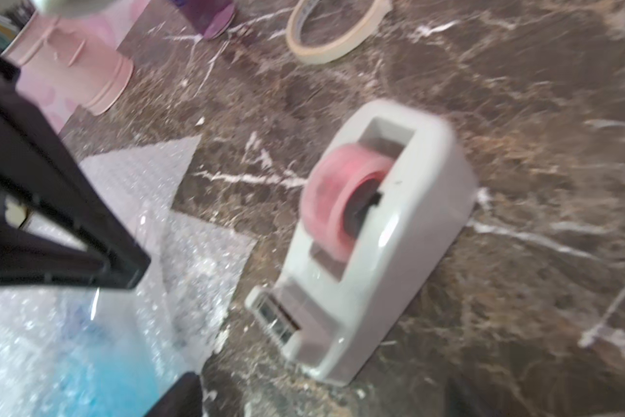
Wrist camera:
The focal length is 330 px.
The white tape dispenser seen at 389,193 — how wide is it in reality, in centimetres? 6.7 cm.
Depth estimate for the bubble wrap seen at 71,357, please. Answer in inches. 7.1 in.
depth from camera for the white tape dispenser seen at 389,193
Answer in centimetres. 12.8 cm.
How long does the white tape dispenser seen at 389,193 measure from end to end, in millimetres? 108 mm.
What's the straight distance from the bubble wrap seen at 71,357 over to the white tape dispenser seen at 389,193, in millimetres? 192 mm.
